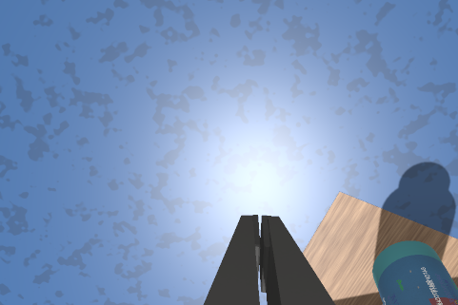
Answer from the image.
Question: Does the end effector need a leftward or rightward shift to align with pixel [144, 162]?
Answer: left

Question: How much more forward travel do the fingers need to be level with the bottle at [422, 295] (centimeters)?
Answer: approx. 9.9 cm

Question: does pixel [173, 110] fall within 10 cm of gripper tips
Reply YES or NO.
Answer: NO

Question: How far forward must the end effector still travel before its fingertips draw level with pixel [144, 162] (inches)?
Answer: approx. 5.8 in

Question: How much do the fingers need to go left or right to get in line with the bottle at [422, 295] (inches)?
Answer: 4.0 in right

